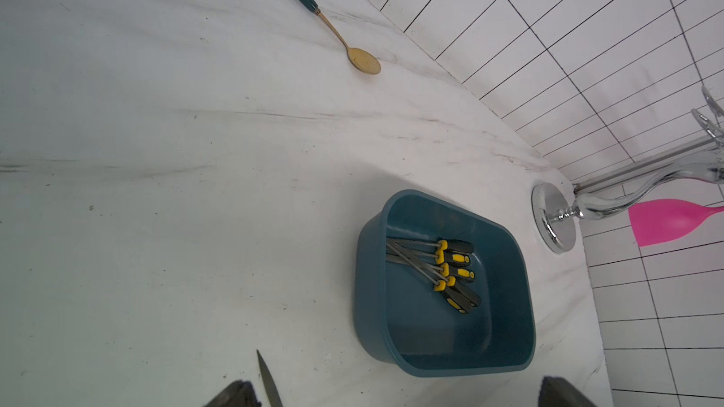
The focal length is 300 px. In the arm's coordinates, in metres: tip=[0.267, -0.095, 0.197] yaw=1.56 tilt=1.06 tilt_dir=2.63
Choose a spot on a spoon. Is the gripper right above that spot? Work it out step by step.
Spoon: at (360, 57)
Where the gripper would land: (228, 372)
Offset right in the picture ≈ 0.093 m
Offset up in the picture ≈ 0.360 m
Picture right, in the arm's axes = (cos(yaw), sin(yaw)) = (cos(1.56), sin(1.56)) = (0.011, 1.000)
Picture up, in the arm's axes = (-sin(yaw), cos(yaw)) = (-1.000, 0.011)
Move = offset right * picture right + offset up * picture up = 0.093 * (0.011, 1.000) + 0.360 * (-1.000, 0.011) = (-0.359, 0.097) m
Goal = tip + move = (0.267, -0.095) + (-0.359, 0.097) = (-0.092, 0.002) m
Length of the move = sqrt((-0.359)^2 + 0.097^2) = 0.372 m
Lined up (within 0.02 m)? 0.372 >= 0.02, so no
